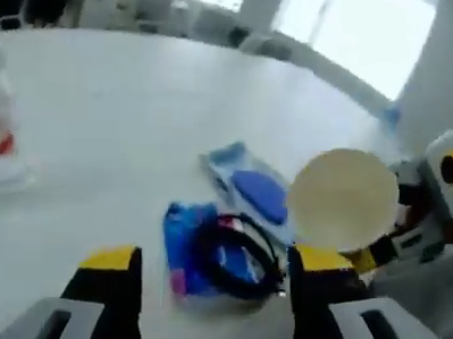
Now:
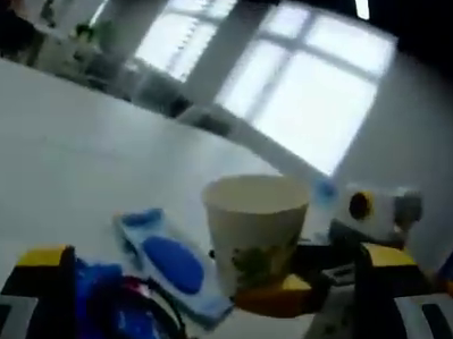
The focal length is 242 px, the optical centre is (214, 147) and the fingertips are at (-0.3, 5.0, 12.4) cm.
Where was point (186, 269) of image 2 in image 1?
[274, 200]
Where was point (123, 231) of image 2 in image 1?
[212, 169]
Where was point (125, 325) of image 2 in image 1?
[225, 262]
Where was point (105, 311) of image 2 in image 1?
[206, 250]
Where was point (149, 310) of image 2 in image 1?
[243, 245]
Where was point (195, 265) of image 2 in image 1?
[282, 195]
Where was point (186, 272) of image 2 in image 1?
[274, 203]
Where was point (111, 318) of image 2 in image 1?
[213, 255]
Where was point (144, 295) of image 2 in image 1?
[238, 230]
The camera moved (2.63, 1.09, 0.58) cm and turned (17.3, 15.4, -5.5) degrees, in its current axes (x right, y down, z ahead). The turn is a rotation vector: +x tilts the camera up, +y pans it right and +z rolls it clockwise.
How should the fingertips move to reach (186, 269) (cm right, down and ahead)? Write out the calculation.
In image 1: (274, 200)
Lens distortion: too large to triangulate
Estimated depth: about 32.3 cm
Right of the camera: about -4.1 cm
Down from the camera: about 18.1 cm
From the fingertips = (right, down, depth) - fingertips = (-4.1, 18.1, 32.3) - (-0.3, 5.0, 12.4) = (-3.8, 13.1, 19.9) cm
Would the fingertips close on that exact spot? no
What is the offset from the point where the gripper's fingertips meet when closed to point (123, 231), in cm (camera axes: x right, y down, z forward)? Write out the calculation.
In image 1: (212, 169)
Lens distortion: too large to triangulate
Estimated depth: about 32.4 cm
Right of the camera: about -13.5 cm
Down from the camera: about 12.5 cm
From the fingertips = (right, down, depth) - fingertips = (-13.5, 12.5, 32.4) - (-0.3, 5.0, 12.4) = (-13.2, 7.5, 20.0) cm
Would the fingertips close on that exact spot? no
